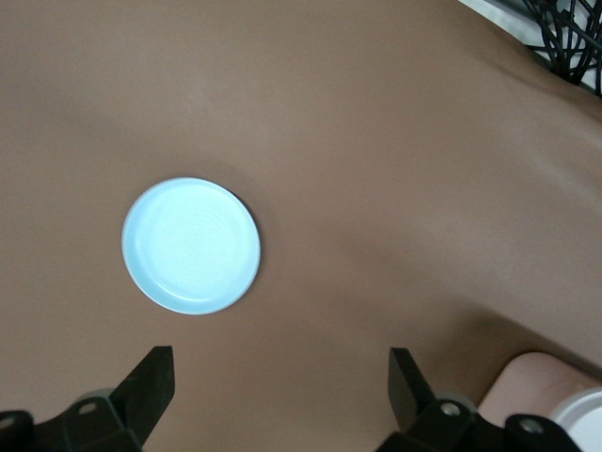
In the real scene, the spot at (228, 256) and the spot at (239, 357) are separated by 0.151 meters, point to point.
Comparing the spot at (228, 256) with the spot at (23, 429), the nearer to the camera is the spot at (23, 429).
The range from the camera to the spot at (140, 411) is 0.121 meters.
Judging by eye, the spot at (360, 62) is 0.467 meters from the camera.
The segment joining the spot at (298, 250) and the spot at (582, 312) has a length of 0.407 meters.
